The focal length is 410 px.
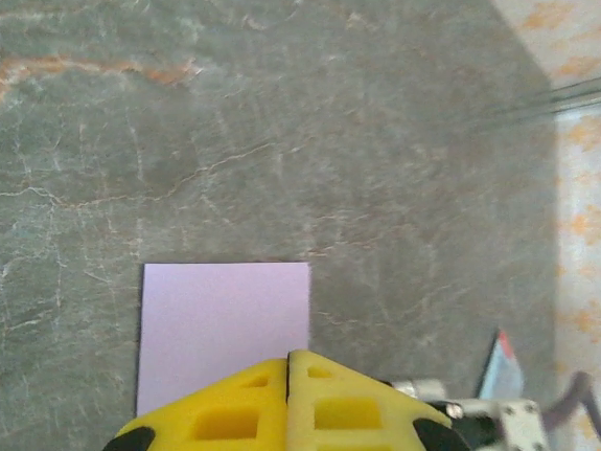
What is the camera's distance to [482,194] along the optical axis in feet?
1.376

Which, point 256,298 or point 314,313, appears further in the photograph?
point 314,313

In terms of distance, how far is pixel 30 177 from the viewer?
0.141 m

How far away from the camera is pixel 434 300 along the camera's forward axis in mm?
338

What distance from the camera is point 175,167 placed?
0.592 ft

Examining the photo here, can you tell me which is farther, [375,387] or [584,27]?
[584,27]

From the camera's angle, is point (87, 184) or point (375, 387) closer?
point (375, 387)

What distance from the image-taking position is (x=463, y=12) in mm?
410

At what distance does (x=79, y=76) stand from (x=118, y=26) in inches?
1.14

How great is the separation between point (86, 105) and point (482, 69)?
1.349 feet

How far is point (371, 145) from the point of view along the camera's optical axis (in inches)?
11.29

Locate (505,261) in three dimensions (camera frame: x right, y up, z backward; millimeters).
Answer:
(225, -39, -455)

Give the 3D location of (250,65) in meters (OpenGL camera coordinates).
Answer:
(-0.026, 0.084, -0.213)

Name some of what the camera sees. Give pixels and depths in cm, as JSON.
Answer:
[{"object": "sheet", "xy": [223, 320], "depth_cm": 19.4}]

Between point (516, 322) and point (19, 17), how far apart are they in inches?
20.15

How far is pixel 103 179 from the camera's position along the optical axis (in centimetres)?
15.9

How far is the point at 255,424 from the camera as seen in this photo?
0.065 metres

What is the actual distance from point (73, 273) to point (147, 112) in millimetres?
72
